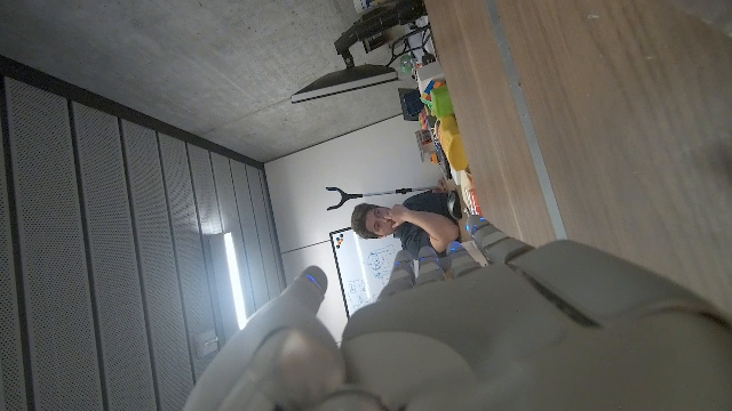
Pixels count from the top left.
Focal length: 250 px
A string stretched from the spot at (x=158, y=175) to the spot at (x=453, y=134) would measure 1.67 m.
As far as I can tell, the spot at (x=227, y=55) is 1.23 m from the camera.
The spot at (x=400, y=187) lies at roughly 2.19 m from the camera.
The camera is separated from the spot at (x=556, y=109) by 0.19 m.
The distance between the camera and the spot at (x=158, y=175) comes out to 1.47 m.
